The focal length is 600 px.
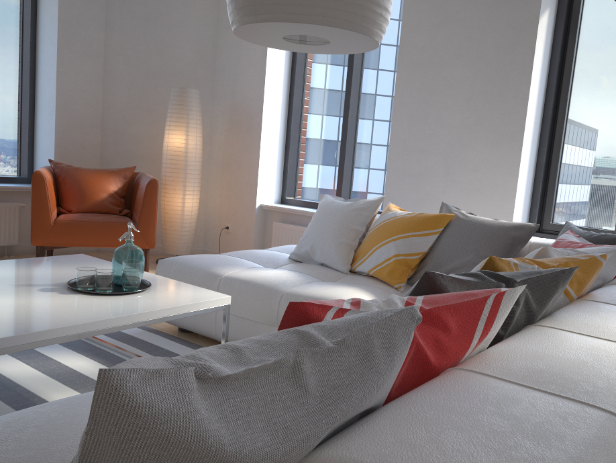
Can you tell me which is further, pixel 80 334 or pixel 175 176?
pixel 175 176

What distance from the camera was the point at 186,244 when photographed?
17.4 ft

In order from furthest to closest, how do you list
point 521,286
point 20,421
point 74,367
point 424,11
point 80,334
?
1. point 424,11
2. point 74,367
3. point 80,334
4. point 20,421
5. point 521,286

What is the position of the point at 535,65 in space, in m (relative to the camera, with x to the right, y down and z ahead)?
(1.48, -1.08, 3.87)

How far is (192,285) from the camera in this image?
260cm

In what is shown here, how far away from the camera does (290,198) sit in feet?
18.3

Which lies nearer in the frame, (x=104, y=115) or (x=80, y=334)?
(x=80, y=334)

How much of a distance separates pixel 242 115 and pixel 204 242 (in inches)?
50.5

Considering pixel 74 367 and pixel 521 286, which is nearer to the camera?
pixel 521 286

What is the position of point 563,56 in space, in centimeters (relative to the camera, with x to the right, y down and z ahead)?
(178, -121, 413)

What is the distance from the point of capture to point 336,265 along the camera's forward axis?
10.9 ft

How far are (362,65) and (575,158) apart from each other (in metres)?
1.96

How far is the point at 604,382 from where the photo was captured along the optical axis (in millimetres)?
923

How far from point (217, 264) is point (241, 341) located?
2545mm

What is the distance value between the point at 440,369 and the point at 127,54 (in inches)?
205

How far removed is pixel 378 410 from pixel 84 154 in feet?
17.1

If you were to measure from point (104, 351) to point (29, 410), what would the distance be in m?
1.66

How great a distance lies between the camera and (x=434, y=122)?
4266 mm

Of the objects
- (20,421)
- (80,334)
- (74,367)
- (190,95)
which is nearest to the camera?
(20,421)

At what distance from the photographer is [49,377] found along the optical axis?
255 centimetres

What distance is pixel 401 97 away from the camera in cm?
442

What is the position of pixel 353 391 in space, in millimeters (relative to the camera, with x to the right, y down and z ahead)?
(55, 192, 711)

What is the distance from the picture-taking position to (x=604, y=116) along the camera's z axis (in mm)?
4015
